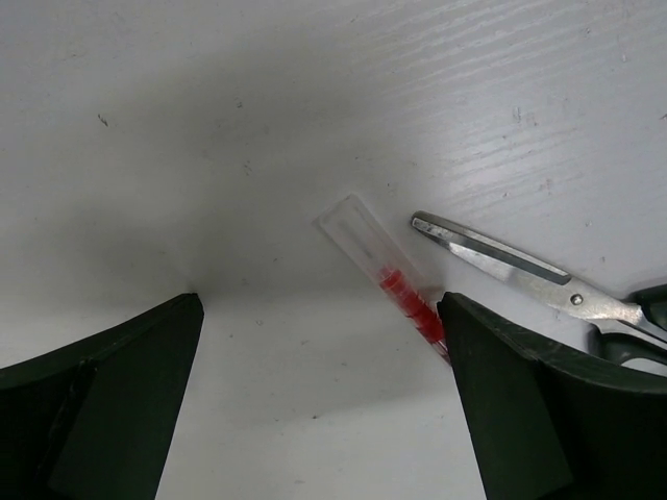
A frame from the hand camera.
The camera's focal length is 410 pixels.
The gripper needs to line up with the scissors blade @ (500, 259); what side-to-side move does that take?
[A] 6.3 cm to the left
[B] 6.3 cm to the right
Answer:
B
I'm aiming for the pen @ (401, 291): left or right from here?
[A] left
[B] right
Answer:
B
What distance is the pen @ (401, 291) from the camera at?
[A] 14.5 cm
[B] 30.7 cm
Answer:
A
